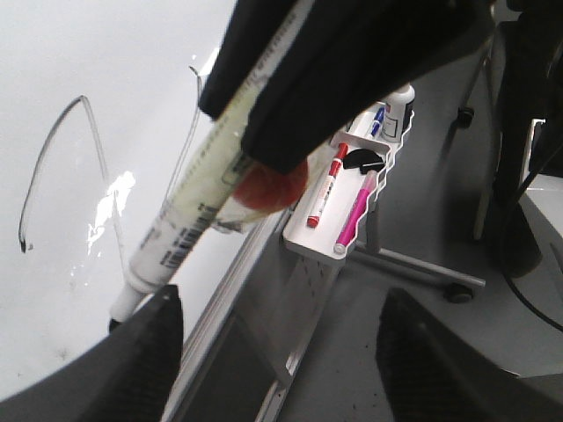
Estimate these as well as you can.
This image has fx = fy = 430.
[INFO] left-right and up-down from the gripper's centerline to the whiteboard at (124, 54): left: 11.8 centimetres and up: 5.4 centimetres
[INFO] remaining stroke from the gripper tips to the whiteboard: 25.9 centimetres
